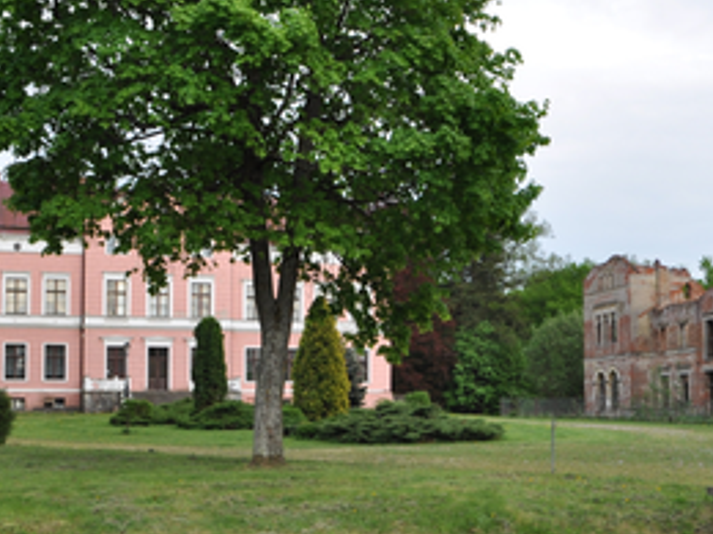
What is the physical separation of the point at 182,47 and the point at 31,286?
35864mm

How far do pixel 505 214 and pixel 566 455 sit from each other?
6869 mm

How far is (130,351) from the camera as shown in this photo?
162 ft

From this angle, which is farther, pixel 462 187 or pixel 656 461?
pixel 656 461

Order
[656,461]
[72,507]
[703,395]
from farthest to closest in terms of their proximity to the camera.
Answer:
[703,395], [656,461], [72,507]

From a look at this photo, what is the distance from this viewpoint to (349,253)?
16.8m

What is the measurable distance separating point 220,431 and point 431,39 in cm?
1658

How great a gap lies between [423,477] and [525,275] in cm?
6009

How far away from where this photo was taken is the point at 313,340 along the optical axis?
105 feet

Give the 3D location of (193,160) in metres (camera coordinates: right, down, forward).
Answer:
(-2.34, -1.55, 16.74)

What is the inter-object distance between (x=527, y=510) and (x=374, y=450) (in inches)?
409

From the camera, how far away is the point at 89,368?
49.1m

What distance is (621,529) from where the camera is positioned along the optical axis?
12.4 meters

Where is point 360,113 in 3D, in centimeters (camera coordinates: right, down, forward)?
(9, -227, 1667)

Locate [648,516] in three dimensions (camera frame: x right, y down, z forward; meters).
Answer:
(3.45, 2.96, 12.78)

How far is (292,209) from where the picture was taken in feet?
53.6

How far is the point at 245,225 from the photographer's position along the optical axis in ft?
52.8

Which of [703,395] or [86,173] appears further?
[703,395]

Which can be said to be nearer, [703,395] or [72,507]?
[72,507]

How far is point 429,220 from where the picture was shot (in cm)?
1675

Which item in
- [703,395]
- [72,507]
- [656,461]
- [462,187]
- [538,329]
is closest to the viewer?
[72,507]

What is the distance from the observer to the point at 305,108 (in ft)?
56.1

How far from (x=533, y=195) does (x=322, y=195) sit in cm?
338
